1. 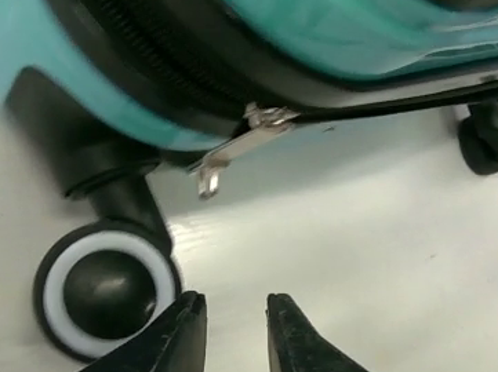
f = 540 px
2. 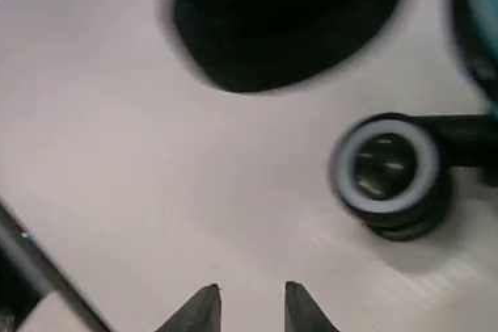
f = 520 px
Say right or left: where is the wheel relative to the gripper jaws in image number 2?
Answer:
right
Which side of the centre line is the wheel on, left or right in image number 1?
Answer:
left
